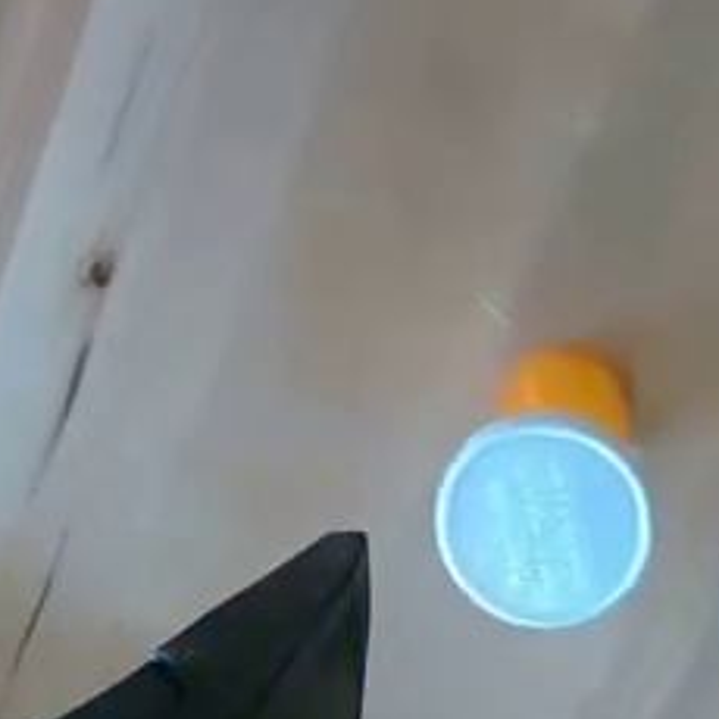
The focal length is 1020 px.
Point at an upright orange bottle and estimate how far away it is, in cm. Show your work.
Position in the image: (545, 501)
Edge pixels: (436, 504), (640, 475)
Span in pixels = sqrt((640 - 436)**2 + (504 - 475)**2) = 206 px
Real span ~ 2.5 cm
Depth = focal length * real span / span in pixels = 1020 * 2.5 / 206 = 12.4 cm
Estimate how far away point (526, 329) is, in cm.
18.0
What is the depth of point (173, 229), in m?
0.184
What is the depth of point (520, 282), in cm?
17.8
